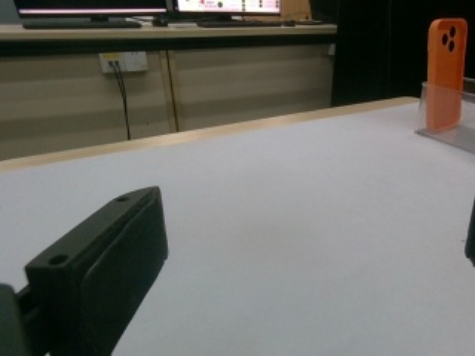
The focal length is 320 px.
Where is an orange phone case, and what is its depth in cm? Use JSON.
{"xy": [449, 28], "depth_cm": 44.1}
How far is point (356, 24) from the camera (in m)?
1.426
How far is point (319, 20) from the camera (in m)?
2.006
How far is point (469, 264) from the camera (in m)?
0.234
